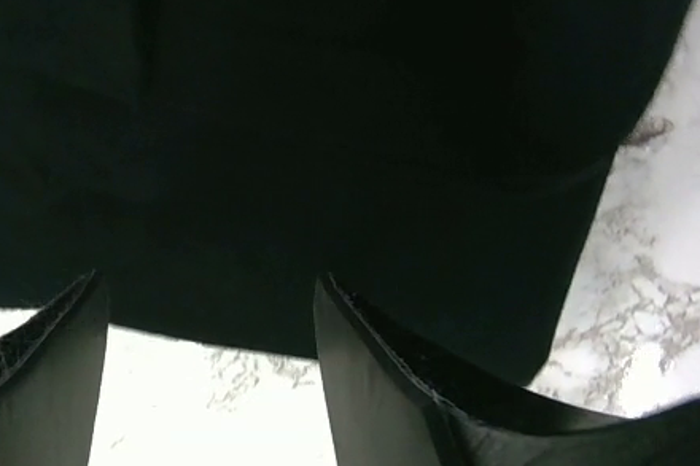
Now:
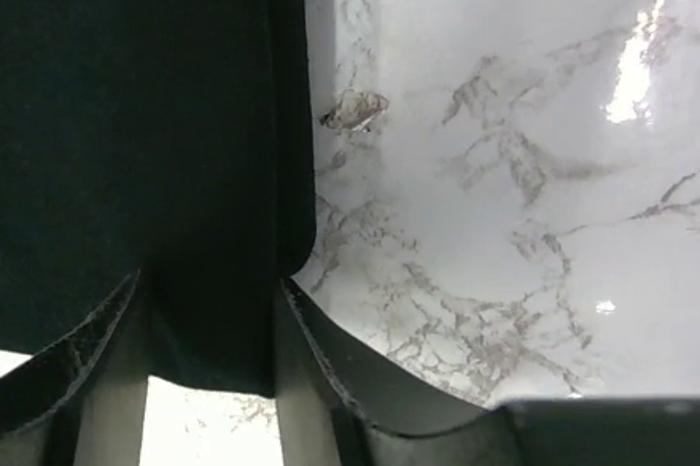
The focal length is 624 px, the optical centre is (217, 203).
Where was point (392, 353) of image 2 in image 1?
[596, 328]
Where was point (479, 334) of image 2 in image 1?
[683, 311]
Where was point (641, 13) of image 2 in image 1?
out of view
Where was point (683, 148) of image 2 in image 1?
out of view
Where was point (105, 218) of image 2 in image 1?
[352, 214]
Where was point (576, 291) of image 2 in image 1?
out of view
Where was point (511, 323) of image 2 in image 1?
out of view
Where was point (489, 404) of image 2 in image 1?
[670, 365]
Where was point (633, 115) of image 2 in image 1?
out of view
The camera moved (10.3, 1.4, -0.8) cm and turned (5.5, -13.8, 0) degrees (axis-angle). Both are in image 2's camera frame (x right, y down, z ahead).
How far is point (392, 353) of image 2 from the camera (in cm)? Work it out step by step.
In image 1: (596, 328)
Lens distortion: small
Without the rotation = (596, 328) rotated by (-5.5, 13.8, 0) degrees = (859, 426)
Disparity in x = 859 - 392 = 467 px
Pixels from centre = 859 - 217 = 642 px
Depth = (focal length * move right - pixels from centre * move ahead) / disparity = (624 * 10.3 - 642 * (-0.8)) / 467 = (6427.2 - (-513.6)) / 467 = 6940.8 / 467 = 14.9 cm
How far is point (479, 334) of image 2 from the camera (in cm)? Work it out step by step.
In image 1: (683, 311)
Lens distortion: small
Without the rotation = (683, 311) rotated by (-5.5, 13.8, 0) degrees = (994, 412)
Disparity in x = 994 - 479 = 515 px
Pixels from centre = 994 - 217 = 777 px
Depth = (focal length * move right - pixels from centre * move ahead) / disparity = (624 * 10.3 - 777 * (-0.8)) / 515 = (6427.2 - (-621.6)) / 515 = 7048.8 / 515 = 13.7 cm
